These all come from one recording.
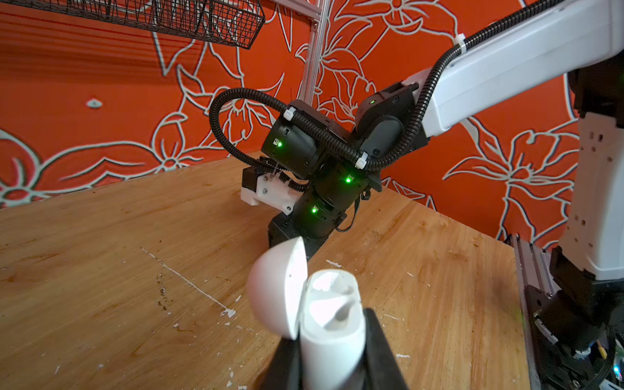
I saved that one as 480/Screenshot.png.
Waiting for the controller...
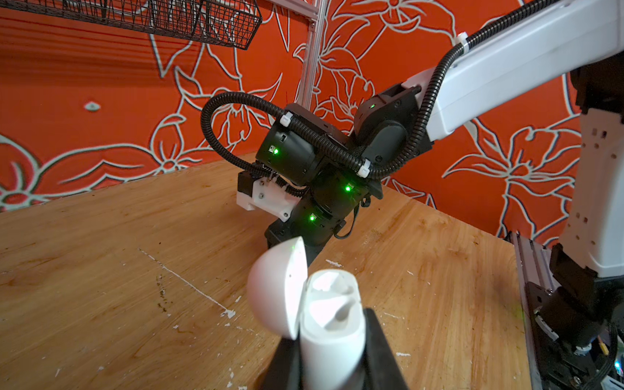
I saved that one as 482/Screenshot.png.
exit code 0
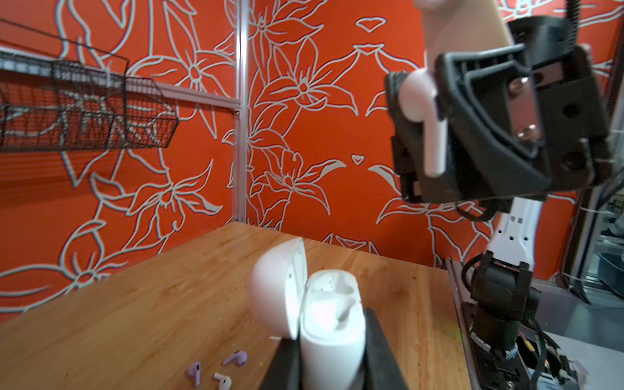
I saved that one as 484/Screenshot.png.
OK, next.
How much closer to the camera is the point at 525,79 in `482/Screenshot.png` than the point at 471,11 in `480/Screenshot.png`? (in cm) 34.3 centimeters
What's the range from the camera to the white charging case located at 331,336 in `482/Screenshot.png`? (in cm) 7.0 centimeters
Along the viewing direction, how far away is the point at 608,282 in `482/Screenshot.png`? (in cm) 29.2 centimeters
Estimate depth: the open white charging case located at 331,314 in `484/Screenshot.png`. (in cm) 7.7 centimeters
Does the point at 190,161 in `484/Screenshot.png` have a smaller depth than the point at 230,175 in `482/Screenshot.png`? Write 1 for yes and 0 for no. 0
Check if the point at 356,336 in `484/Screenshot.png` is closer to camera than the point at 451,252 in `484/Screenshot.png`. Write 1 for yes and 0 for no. 1
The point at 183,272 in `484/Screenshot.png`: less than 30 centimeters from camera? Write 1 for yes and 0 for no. 0
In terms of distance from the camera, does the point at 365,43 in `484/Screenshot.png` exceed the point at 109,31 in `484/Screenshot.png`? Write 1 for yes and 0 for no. 1
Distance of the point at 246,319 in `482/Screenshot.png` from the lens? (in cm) 32.0 centimeters
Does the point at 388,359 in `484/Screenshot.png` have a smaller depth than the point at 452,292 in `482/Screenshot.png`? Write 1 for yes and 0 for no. 1
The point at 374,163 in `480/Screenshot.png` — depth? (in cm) 24.2 centimeters
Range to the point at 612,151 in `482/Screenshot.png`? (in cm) 23.3 centimeters
